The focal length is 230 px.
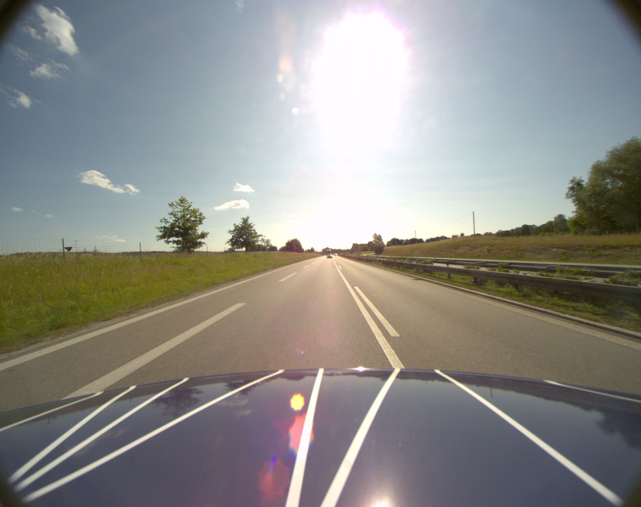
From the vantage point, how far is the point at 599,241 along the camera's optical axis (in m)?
21.9

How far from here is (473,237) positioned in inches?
1836

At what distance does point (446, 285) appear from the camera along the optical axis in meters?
9.91

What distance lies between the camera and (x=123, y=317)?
21.3 feet

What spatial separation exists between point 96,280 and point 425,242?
73442 millimetres

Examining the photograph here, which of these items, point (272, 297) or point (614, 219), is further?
point (614, 219)

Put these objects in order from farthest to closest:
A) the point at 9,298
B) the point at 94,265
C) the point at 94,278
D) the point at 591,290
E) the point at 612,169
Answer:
1. the point at 612,169
2. the point at 94,265
3. the point at 94,278
4. the point at 9,298
5. the point at 591,290

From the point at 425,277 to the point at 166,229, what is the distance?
1024 inches

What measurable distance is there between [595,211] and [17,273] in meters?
56.9

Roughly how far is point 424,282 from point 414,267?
3239 millimetres

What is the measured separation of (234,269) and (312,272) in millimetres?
8984

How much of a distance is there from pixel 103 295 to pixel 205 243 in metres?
18.9

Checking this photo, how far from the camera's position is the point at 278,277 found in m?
16.4

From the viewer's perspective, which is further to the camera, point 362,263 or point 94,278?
point 362,263

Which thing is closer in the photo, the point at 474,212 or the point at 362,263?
the point at 362,263

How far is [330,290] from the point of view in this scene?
393 inches

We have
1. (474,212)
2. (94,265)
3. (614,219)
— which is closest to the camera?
(94,265)

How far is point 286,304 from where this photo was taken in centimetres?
762

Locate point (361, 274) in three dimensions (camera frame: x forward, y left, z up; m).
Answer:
(16.96, -3.02, -1.36)

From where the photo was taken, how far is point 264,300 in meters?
8.36

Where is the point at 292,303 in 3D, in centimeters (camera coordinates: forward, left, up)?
(771, 99, -161)

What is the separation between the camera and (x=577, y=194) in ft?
114

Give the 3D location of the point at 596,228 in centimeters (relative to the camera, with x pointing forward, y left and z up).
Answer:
(3345, -4076, 413)
